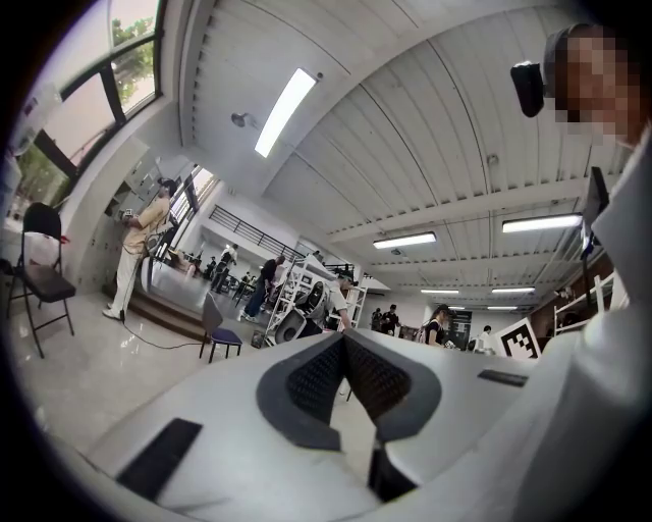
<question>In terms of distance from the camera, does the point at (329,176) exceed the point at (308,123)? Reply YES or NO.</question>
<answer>YES</answer>
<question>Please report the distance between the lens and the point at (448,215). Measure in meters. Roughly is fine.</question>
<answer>2.0 m</answer>
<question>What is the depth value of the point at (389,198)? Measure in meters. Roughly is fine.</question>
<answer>2.4 m</answer>
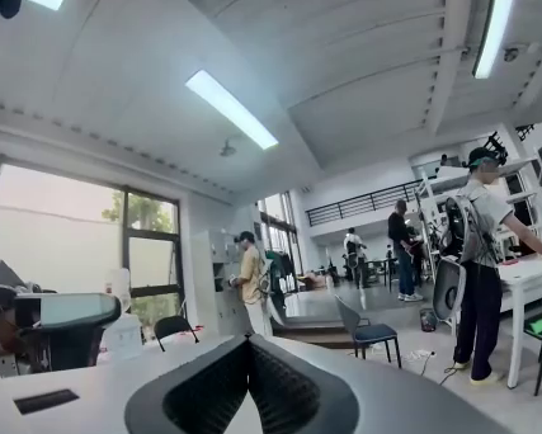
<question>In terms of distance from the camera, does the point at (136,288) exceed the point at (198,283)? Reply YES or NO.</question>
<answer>NO</answer>
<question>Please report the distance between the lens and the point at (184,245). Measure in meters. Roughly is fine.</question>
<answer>2.9 m</answer>
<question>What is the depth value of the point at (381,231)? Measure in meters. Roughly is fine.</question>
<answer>5.1 m</answer>
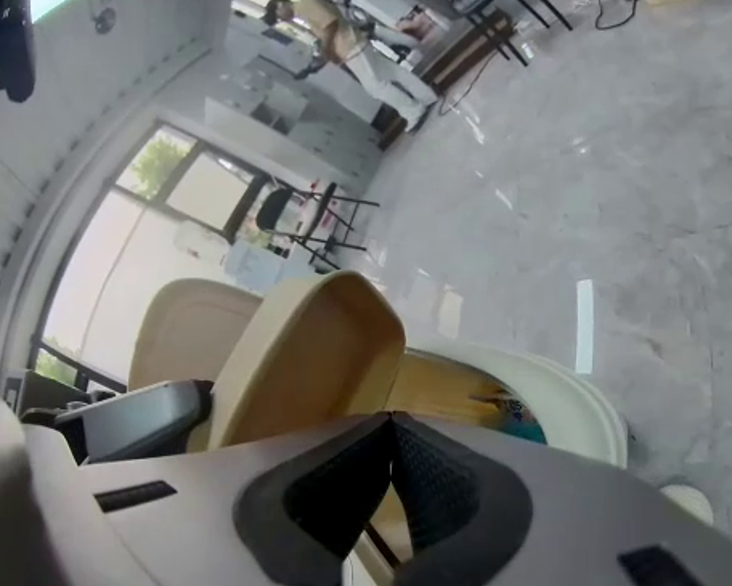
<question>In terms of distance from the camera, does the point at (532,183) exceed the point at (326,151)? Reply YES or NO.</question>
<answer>NO</answer>
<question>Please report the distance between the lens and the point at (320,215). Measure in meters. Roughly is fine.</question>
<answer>1.6 m</answer>
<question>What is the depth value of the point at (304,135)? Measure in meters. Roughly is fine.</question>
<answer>2.2 m</answer>
